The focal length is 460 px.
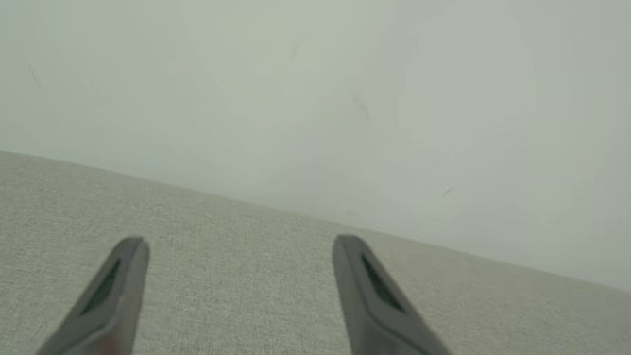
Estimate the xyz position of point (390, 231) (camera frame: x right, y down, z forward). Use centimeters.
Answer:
(11.2, 8.4, 73.1)

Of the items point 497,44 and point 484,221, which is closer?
point 497,44

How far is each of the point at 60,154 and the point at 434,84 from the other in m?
0.523

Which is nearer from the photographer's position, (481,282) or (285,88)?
(481,282)

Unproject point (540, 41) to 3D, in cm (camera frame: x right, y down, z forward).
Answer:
(28.0, -17.1, 65.1)

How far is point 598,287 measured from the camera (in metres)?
0.532

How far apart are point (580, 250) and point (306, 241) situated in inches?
22.29

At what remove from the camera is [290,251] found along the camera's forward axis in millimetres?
376

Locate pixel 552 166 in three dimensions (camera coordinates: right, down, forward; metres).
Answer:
(0.330, -0.013, 0.720)

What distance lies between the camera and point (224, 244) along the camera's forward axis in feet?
1.159

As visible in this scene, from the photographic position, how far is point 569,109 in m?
0.690

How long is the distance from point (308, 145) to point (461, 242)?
0.287 m

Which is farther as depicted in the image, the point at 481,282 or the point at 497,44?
the point at 497,44

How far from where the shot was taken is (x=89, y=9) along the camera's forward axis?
55.2 centimetres

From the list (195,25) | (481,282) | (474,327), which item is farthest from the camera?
(195,25)

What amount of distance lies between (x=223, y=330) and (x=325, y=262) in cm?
13.3

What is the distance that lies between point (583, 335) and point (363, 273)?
386 millimetres

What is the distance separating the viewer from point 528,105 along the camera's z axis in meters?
0.680

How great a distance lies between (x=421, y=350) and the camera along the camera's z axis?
2.96 inches

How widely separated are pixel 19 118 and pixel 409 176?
56.0 cm

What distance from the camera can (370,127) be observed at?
2.173 feet

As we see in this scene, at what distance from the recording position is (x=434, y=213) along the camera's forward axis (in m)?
0.727

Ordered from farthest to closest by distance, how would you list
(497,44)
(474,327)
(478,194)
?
(478,194)
(497,44)
(474,327)
